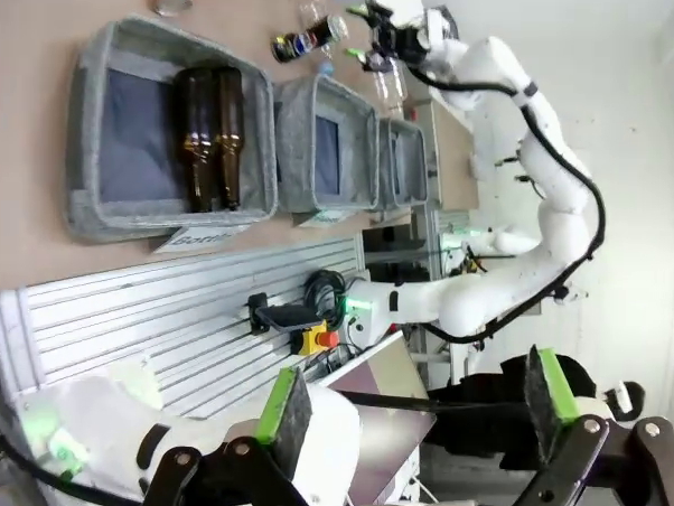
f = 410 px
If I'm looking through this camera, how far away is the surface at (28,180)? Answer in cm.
About 31.7 cm
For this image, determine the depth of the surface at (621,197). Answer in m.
About 2.757 m
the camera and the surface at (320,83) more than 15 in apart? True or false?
True
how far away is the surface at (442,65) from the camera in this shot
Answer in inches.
About 30.0 in
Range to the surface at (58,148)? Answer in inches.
About 13.6 in
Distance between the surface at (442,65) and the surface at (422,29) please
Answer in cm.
About 9.9 cm
